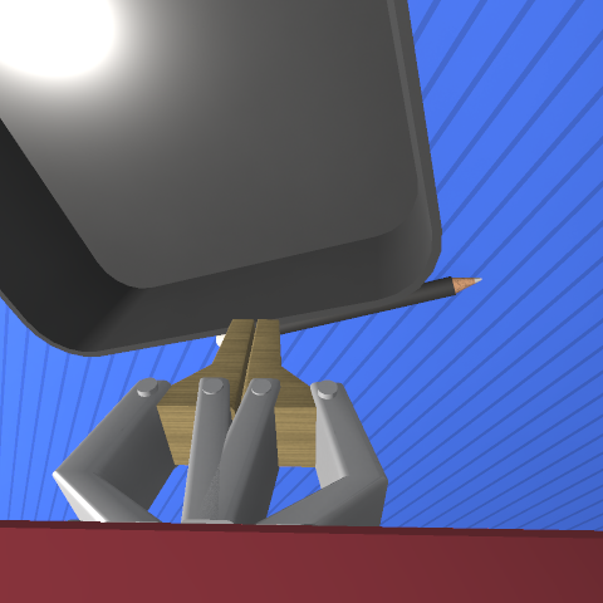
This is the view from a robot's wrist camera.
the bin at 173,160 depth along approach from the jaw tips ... 3.7 inches
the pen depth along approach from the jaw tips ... 2.9 inches
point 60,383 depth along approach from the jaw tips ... 4.4 inches
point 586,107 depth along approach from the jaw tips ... 3.0 inches
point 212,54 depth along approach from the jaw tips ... 3.5 inches
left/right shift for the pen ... right 2.8 inches
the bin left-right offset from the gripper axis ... left 1.9 inches
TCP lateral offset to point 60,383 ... left 6.7 inches
